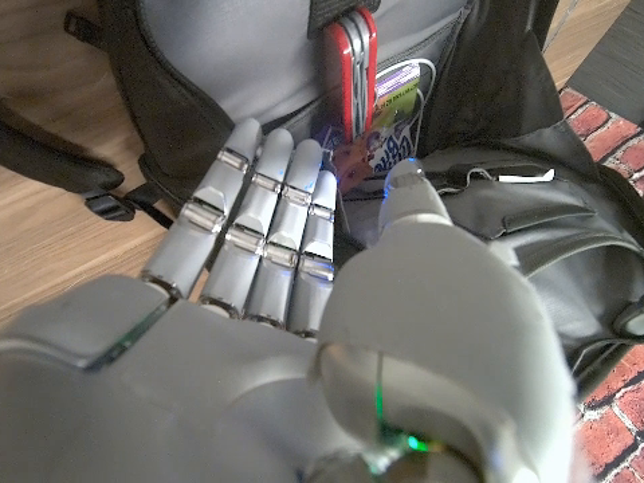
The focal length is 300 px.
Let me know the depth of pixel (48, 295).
0.333 m

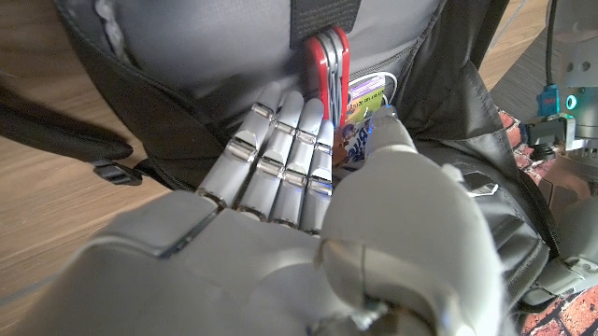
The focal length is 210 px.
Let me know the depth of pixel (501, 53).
0.551 m

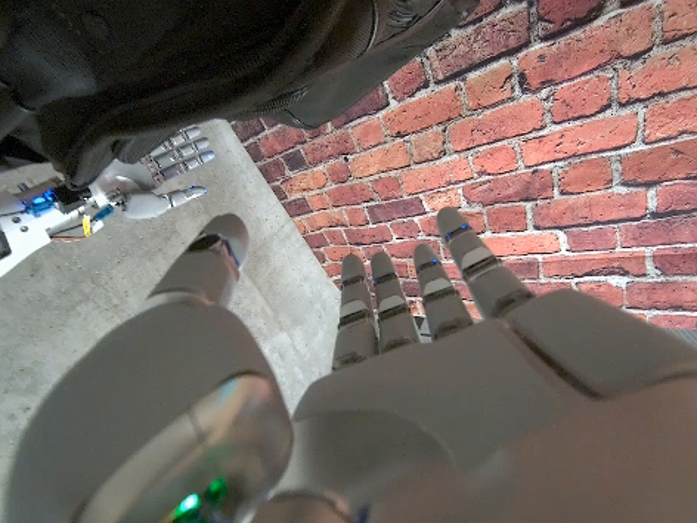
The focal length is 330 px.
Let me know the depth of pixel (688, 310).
0.663 m

